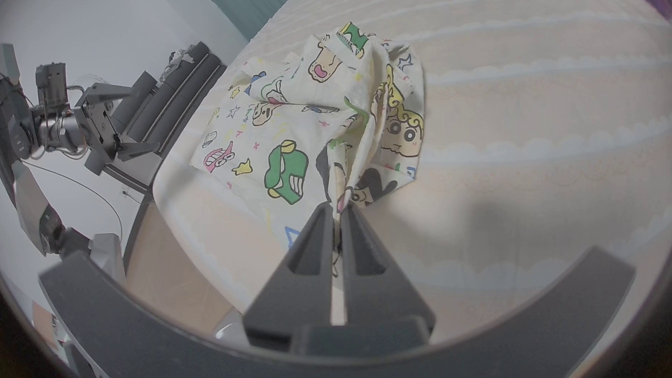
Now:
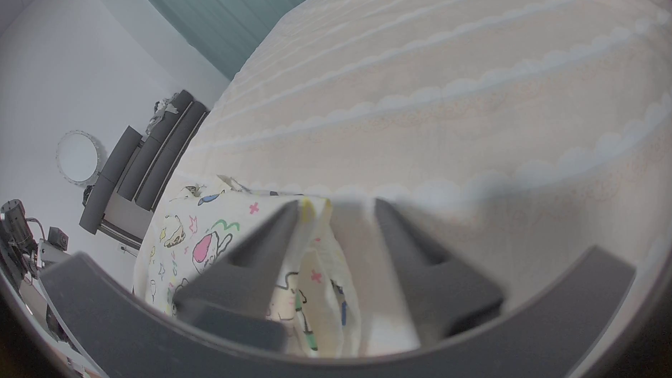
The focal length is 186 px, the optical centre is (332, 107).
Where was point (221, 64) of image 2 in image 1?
[240, 23]
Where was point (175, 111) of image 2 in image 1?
[191, 61]
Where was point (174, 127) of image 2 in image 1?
[188, 76]
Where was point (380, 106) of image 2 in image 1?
[414, 8]
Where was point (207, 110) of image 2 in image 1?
[221, 64]
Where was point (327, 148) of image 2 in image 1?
[383, 26]
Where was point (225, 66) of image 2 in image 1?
[243, 25]
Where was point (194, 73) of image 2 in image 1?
[212, 27]
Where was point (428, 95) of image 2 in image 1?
[441, 3]
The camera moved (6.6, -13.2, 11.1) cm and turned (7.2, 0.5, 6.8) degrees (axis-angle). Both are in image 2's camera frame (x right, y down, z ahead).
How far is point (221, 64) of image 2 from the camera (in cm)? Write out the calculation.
Match in image 1: (240, 23)
Lens distortion: too large to triangulate
Estimated depth ≈ 199.3 cm
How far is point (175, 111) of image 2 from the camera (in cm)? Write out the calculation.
Match in image 1: (191, 61)
Lens distortion: too large to triangulate
Estimated depth ≈ 150.6 cm
